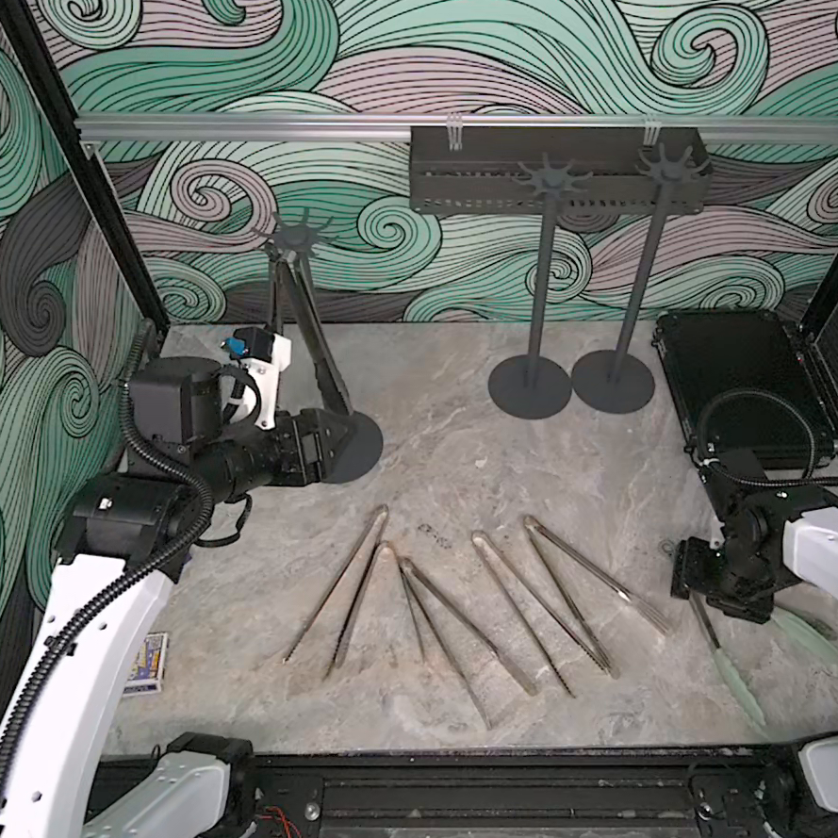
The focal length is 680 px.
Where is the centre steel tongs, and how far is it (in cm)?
(437, 617), 89.6 cm
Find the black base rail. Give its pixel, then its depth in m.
(745, 796), 0.755 m
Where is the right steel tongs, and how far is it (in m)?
(484, 564), 0.942 m
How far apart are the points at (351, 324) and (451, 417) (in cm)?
29.5
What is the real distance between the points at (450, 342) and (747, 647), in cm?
65.9
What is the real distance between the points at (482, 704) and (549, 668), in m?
0.094
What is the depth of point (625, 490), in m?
1.020
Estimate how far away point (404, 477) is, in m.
1.038
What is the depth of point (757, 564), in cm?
69.7
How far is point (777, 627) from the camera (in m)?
0.883
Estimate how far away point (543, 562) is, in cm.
93.3
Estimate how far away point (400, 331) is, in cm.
124.0
